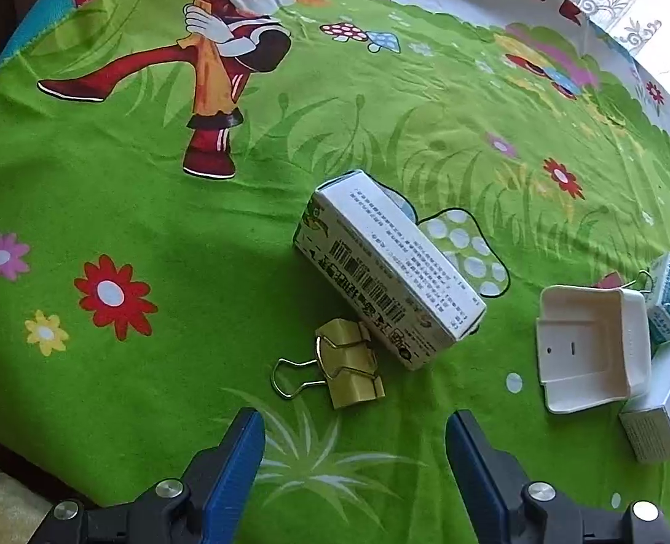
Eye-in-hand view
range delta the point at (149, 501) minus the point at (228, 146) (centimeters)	-11.5
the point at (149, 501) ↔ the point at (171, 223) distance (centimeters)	11.8
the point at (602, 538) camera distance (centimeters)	4.9
